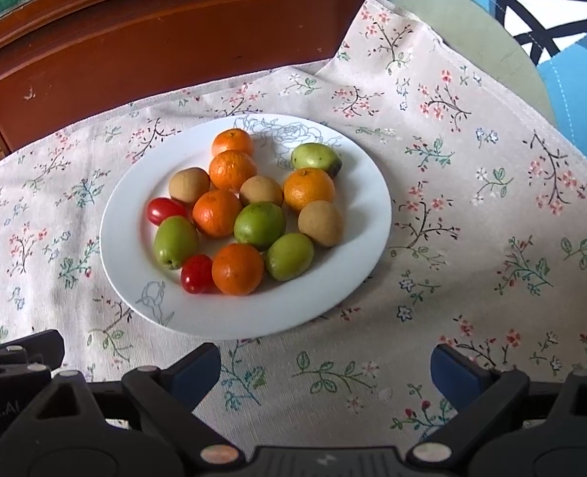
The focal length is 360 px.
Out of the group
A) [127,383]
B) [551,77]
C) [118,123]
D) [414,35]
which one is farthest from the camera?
[118,123]

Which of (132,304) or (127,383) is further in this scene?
(132,304)

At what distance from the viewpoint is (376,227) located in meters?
0.23

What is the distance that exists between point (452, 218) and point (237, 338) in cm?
17.1

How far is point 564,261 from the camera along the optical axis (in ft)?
0.59

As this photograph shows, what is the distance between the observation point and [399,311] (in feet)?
0.65

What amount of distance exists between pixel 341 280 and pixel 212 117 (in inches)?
8.41

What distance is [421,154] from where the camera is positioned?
0.28 m

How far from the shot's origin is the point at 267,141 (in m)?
0.29

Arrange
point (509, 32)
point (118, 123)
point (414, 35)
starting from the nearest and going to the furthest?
point (509, 32)
point (414, 35)
point (118, 123)

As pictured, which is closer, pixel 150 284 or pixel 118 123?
pixel 150 284

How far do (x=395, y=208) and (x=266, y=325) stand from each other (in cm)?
12.8

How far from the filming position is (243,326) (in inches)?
7.35

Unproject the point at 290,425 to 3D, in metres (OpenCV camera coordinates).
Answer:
(-0.003, 0.092, 0.163)

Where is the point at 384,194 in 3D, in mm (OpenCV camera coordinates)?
(62, -31, 242)

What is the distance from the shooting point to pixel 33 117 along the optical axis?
302mm

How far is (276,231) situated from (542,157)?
17.6 cm

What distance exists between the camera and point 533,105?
185 mm

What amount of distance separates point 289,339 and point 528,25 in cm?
24.6

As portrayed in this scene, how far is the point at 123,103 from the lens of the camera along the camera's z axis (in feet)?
1.11

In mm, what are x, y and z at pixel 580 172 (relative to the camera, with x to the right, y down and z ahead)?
(166, -43, 160)

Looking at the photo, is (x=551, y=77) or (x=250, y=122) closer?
(x=551, y=77)

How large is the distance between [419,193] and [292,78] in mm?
184
